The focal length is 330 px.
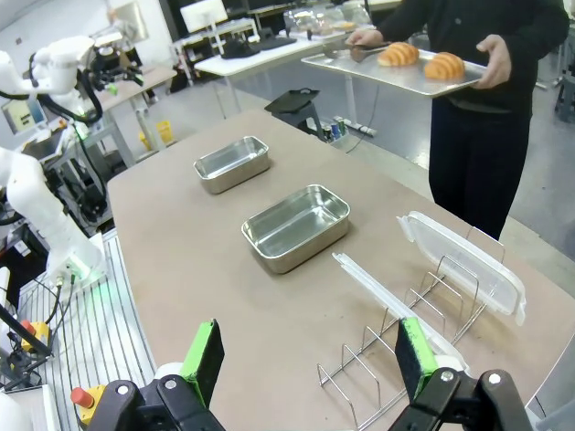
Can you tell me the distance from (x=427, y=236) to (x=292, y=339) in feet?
0.802

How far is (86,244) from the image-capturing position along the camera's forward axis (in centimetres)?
88.9

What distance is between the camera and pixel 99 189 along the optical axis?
7.266 feet

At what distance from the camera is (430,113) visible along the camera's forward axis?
2.681 m

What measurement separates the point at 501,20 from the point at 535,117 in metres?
2.600

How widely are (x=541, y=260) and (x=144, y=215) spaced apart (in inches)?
69.54

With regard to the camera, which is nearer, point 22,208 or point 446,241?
point 446,241

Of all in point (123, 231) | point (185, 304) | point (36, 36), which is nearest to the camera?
point (185, 304)

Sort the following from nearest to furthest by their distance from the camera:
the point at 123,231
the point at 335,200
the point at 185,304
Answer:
the point at 185,304 < the point at 335,200 < the point at 123,231

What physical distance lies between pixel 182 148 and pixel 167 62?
500.4 cm

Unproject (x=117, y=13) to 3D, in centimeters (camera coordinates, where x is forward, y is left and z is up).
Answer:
(440.3, 288.1, 347.0)

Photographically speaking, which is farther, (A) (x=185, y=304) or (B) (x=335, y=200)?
(B) (x=335, y=200)

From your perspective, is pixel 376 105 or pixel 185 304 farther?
pixel 376 105

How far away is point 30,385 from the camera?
591 mm

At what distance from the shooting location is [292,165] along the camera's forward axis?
2.721ft

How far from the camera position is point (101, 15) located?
4.459 metres

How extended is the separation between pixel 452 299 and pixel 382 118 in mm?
2602

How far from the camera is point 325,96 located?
3.396m

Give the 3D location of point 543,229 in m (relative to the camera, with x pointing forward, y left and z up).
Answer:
(1.477, -1.436, -0.069)

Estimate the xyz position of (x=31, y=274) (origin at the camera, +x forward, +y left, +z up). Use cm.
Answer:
(177.6, 175.4, -39.1)

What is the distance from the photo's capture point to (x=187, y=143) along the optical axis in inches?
42.68

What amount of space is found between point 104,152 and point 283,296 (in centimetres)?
297.4

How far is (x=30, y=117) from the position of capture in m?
2.259
